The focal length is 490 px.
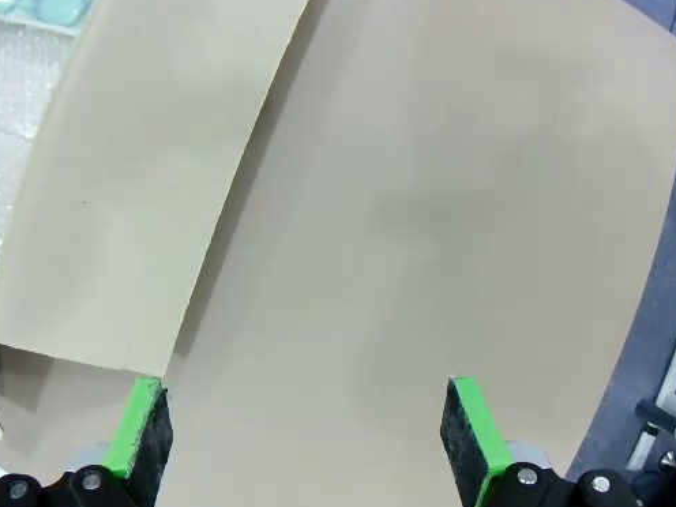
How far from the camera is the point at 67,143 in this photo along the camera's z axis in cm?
24.9

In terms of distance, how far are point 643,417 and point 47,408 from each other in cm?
148.3

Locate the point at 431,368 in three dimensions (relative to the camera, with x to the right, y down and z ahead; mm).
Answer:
(69, 85, 350)

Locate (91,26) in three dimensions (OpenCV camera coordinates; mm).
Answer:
(-144, -134, 242)

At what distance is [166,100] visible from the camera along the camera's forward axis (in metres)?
0.28

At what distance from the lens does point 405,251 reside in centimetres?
34.7

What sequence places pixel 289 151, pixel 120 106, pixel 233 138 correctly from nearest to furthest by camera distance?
pixel 120 106 < pixel 233 138 < pixel 289 151

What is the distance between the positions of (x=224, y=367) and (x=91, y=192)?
0.16m

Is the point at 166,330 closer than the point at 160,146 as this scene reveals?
No

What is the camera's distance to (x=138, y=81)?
0.861 feet

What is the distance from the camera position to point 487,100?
34.7cm

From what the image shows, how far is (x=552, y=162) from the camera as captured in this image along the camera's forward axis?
1.148 ft

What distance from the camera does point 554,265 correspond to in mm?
352

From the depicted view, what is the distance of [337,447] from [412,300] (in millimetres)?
125

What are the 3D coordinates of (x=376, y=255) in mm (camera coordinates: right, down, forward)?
(27, 1, 347)

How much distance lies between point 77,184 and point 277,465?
0.25 metres

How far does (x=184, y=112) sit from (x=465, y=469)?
256mm

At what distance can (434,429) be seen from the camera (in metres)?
0.35

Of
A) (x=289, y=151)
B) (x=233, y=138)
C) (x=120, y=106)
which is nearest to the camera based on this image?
(x=120, y=106)

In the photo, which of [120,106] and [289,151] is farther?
[289,151]

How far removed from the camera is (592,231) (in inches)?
13.88

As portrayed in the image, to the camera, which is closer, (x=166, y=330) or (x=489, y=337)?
(x=166, y=330)

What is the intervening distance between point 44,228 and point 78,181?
34 mm
